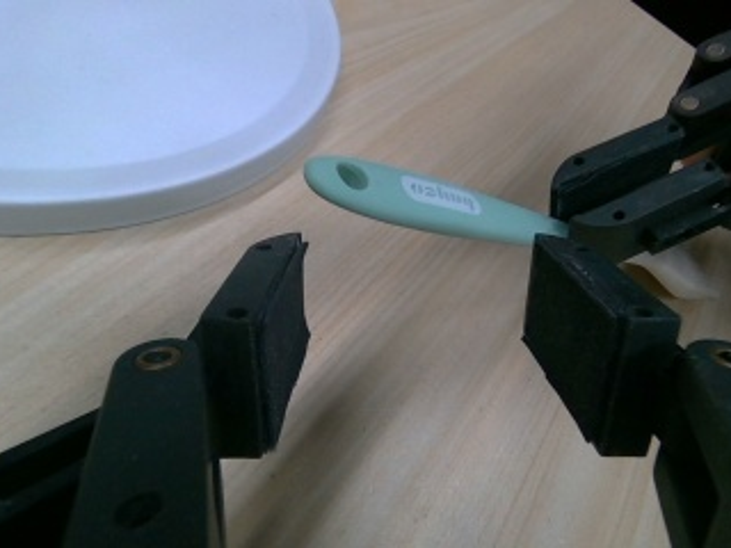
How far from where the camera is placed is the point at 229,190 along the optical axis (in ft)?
0.497

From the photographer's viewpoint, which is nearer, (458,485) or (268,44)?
(458,485)

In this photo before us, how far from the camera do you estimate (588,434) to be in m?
0.080

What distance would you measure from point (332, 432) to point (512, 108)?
7.30 inches

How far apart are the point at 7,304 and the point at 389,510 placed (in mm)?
103

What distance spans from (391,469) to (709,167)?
4.54 inches

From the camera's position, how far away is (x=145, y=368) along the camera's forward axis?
69 millimetres

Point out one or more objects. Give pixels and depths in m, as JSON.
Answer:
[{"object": "desk", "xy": [451, 69], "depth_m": 0.241}]

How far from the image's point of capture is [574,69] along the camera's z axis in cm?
28.7

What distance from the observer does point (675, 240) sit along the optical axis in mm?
131

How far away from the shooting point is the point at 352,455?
12.6cm

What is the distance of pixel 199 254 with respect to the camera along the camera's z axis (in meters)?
0.142

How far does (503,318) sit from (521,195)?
6.5 cm

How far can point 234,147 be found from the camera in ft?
0.502

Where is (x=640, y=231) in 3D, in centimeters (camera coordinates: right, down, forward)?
(7.5, -1.1, 13.1)

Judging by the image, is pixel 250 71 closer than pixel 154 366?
No

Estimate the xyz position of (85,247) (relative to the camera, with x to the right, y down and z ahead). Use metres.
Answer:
(-0.073, -0.007, 0.132)

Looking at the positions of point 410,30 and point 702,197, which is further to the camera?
point 410,30
